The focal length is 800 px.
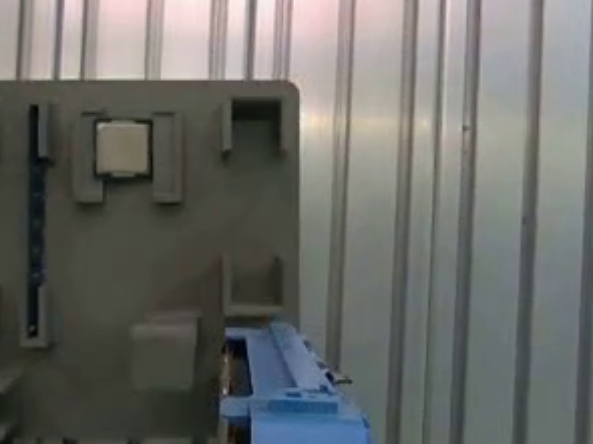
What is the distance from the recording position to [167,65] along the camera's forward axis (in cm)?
49.2

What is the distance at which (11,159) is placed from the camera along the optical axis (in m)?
0.473

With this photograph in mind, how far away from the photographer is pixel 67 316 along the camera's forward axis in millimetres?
477

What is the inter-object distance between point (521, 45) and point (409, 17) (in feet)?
0.240

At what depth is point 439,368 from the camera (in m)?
0.506

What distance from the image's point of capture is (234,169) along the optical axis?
0.486 metres

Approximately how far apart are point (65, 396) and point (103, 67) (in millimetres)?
204

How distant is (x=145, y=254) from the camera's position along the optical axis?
0.481 m

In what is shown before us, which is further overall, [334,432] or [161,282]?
[161,282]

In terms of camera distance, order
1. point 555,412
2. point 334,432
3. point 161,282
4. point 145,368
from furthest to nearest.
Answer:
point 555,412 → point 161,282 → point 145,368 → point 334,432

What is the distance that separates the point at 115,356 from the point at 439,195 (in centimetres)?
22.4

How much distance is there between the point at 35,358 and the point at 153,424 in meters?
0.083

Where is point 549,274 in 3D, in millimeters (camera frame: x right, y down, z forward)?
(158, 33, 514)

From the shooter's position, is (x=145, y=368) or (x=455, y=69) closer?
(x=145, y=368)

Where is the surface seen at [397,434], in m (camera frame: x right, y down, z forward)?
(0.062, 0.133, 0.503)

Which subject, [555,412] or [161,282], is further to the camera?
[555,412]

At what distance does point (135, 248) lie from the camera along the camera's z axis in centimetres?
48.0

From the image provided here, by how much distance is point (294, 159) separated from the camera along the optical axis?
1.615ft

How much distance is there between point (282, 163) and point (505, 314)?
16.9 centimetres

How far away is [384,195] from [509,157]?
0.272 ft

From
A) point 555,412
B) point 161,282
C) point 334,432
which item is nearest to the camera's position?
point 334,432

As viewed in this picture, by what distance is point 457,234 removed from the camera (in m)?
0.508

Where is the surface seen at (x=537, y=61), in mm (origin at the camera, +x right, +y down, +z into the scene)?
(152, -102, 519)
